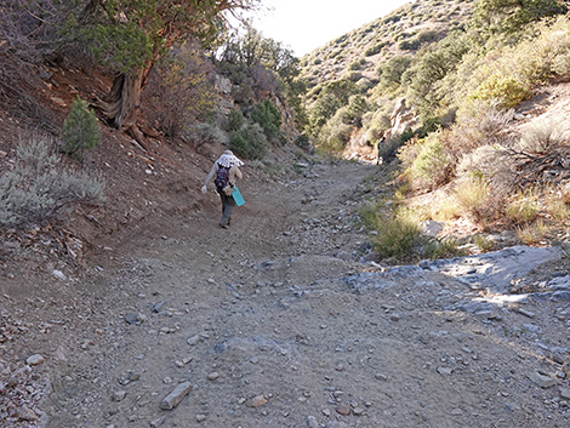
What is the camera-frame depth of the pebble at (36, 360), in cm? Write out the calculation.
Edges: (25, 362), (43, 357)
True span across the view ≈ 13.4 cm
Span in the image = √((43 - 25)² + (362 - 357)²) = 19 px
Focal length ≈ 360 px
Depth = focal length · true span / span in the image = 360 · 13.4 / 19 = 253.9 cm
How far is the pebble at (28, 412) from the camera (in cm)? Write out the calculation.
Edges: (18, 416), (37, 416)
True span across the view ≈ 11.7 cm
Span in the image = 37 - 18 = 19 px
Depth = focal length · true span / span in the image = 360 · 11.7 / 19 = 221.7 cm
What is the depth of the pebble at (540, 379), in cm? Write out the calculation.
Edges: (527, 375), (555, 385)
True span across the view ≈ 20.6 cm
Span in the image = √((555 - 527)² + (385 - 375)²) = 30 px
Depth = focal length · true span / span in the image = 360 · 20.6 / 30 = 247.2 cm
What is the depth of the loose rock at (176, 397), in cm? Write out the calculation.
Edges: (162, 409), (190, 382)
True span across the view ≈ 25.7 cm
Span in the image = √((190 - 162)² + (409 - 382)²) = 39 px
Depth = focal length · true span / span in the image = 360 · 25.7 / 39 = 237.2 cm
